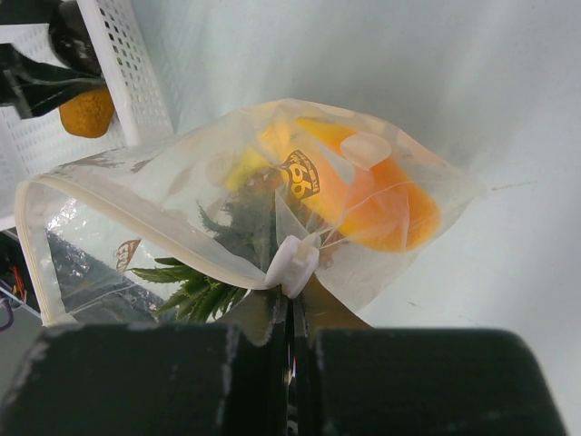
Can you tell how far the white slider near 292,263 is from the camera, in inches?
4.5 in or so.
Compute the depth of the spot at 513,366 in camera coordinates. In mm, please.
32 mm from the camera.
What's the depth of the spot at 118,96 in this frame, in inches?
About 11.7 in from the camera.
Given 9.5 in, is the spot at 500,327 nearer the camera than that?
no
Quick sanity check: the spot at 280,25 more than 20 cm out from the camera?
yes
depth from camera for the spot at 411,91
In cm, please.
That's 31.2 cm.
